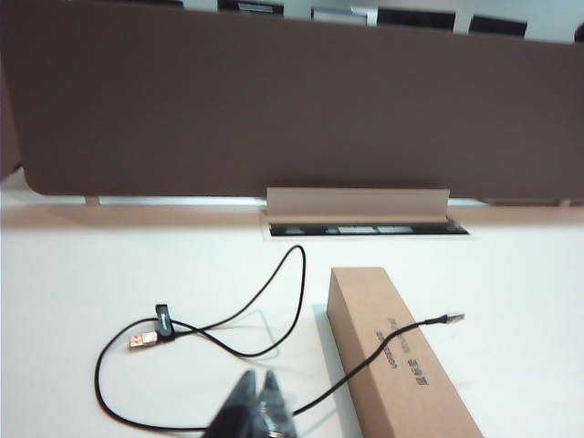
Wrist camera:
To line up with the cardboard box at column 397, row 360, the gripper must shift right.
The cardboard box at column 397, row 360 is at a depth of 360 mm.
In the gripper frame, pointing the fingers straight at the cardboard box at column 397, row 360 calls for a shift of 92 mm to the right and 202 mm down.
